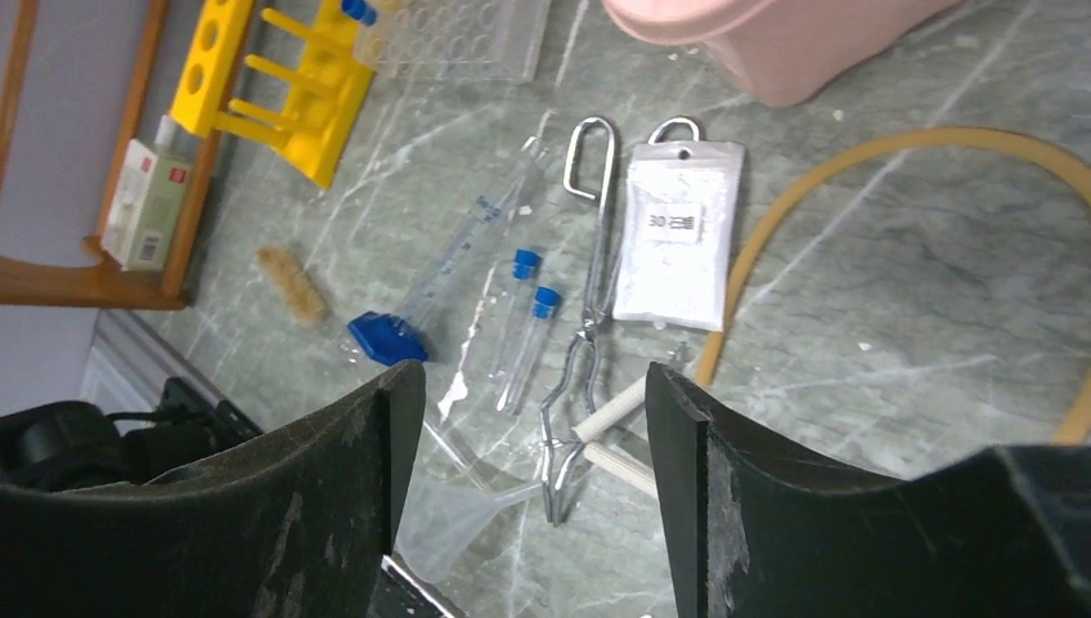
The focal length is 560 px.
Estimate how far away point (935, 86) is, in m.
0.240
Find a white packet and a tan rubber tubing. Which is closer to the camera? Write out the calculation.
White packet: pixel (683, 173), depth ~ 28.8 cm
Tan rubber tubing: pixel (1005, 142), depth ~ 22.6 cm
Comparison: 22.6 < 28.8
Closer to the camera: tan rubber tubing
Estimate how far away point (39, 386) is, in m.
0.639
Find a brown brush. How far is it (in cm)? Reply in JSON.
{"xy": [278, 263], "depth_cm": 45.2}
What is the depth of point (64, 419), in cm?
40.8
